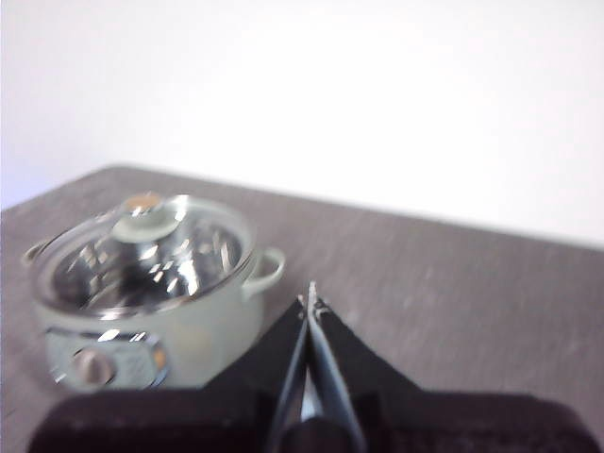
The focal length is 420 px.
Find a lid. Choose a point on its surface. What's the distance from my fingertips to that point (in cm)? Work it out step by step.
Where the fingertips would meet: pixel (309, 307), depth ≈ 13.4 cm
Lid: pixel (152, 255), depth ≈ 56.1 cm
Ahead = object depth − fingertip depth = 56.1 − 13.4 = 42.7 cm
Right of the fingertips ≈ -20.7 cm
Down from the fingertips ≈ 1.4 cm
Straight-line distance = √(ahead² + right² + down²) = √(42.7² + (-20.7)² + 1.4²) = 47.5 cm
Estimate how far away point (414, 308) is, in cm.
59.9
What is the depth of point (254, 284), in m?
0.46
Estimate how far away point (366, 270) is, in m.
0.68
